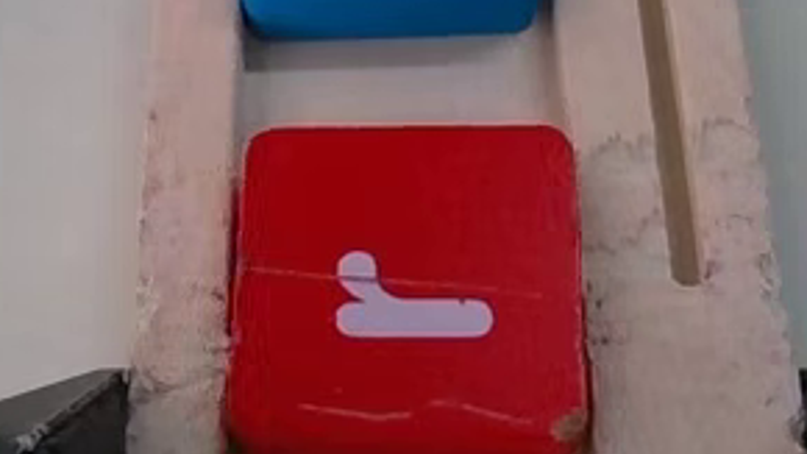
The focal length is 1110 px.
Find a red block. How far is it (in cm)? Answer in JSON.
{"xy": [404, 313], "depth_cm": 10.0}
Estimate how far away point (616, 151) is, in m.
0.11
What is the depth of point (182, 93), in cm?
11.5
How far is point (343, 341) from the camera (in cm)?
9.9
